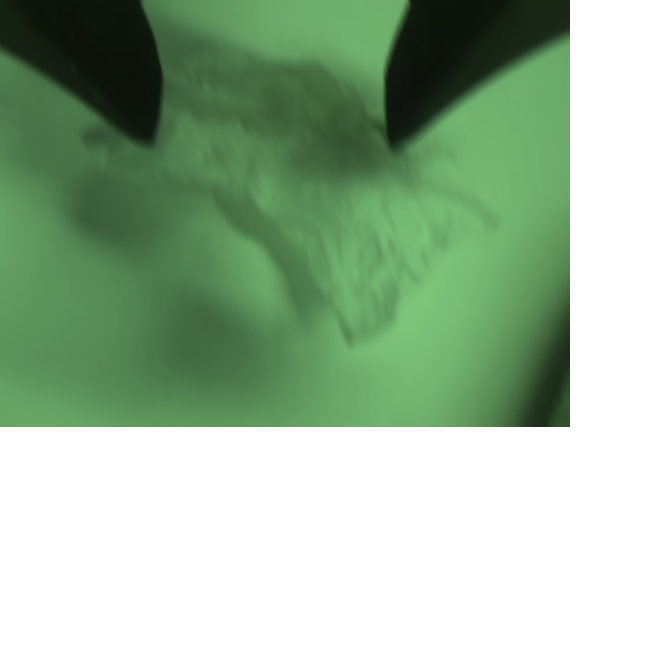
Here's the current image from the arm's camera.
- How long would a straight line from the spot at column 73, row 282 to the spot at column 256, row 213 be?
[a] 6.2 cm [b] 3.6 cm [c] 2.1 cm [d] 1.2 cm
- a
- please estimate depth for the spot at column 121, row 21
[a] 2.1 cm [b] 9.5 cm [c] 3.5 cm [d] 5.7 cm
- b
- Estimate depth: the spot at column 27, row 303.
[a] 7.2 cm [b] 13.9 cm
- b
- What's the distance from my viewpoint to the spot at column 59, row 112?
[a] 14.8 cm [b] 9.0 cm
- a
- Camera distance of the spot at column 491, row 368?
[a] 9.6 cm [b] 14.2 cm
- b
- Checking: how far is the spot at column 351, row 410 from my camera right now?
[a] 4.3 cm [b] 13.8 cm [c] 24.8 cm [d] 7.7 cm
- b
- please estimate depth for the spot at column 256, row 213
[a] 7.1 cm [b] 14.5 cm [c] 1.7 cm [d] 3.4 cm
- b
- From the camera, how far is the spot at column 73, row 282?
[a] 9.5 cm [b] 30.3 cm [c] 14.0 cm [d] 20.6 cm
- c
